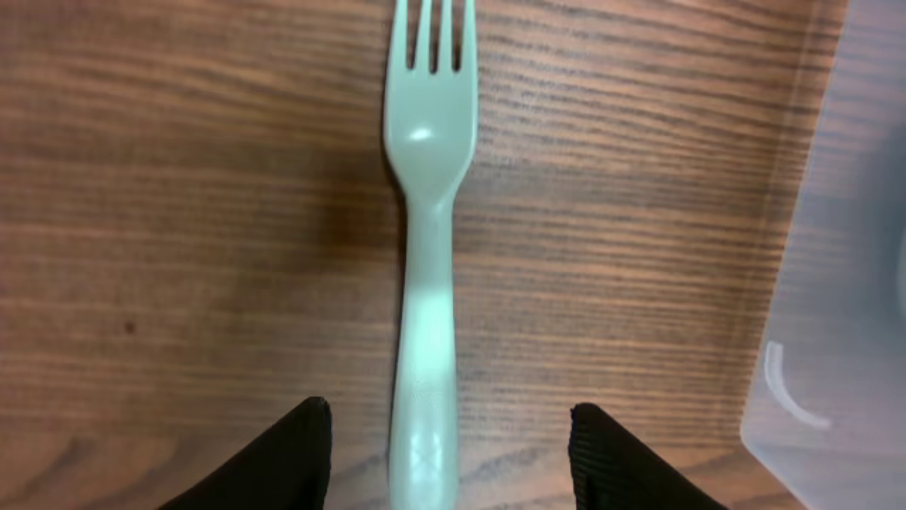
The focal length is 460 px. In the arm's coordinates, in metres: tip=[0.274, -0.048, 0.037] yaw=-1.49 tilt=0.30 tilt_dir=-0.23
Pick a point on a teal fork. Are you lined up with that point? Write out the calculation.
Teal fork: at (429, 97)
Spot straight below the gripper: (438, 349)
Offset right in the image ≈ -0.003 m
Offset up in the image ≈ 0.070 m
Image right, in the arm's axes = (cos(yaw), sin(yaw)) = (cos(-1.49), sin(-1.49)) = (0.081, -0.997)
Image up, in the arm's axes = (-sin(yaw), cos(yaw)) = (0.997, 0.081)
Move = offset right × image right + offset up × image up = -0.003 × (0.081, -0.997) + 0.070 × (0.997, 0.081) = (0.070, 0.009) m
Goal = tip + move = (0.274, -0.048) + (0.070, 0.009) = (0.344, -0.039) m
Length of the move = √(0.070² + 0.009²) = 0.071 m
Lined up (within 0.02 m)? 0.071 ≥ 0.02, so no
